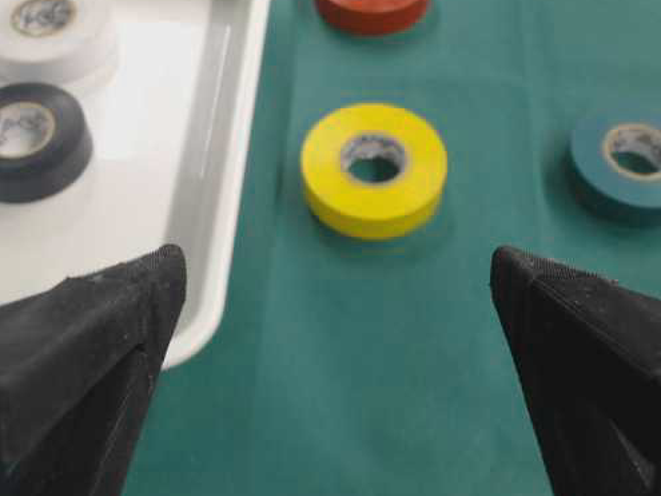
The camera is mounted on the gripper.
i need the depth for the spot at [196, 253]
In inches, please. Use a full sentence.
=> The estimated depth of the spot at [196, 253] from the camera is 16.5 in.
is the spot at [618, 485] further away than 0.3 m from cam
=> No.
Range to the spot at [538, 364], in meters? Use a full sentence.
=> Along the camera's viewing axis, the spot at [538, 364] is 0.143 m out.
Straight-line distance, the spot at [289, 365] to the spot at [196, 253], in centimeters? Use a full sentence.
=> The direct distance between the spot at [289, 365] and the spot at [196, 253] works out to 7.4 cm.
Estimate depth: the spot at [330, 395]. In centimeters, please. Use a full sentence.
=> The z-distance from the camera to the spot at [330, 395] is 38.8 cm.
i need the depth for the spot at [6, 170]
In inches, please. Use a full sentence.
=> Relative to the camera, the spot at [6, 170] sits at a depth of 16.8 in.
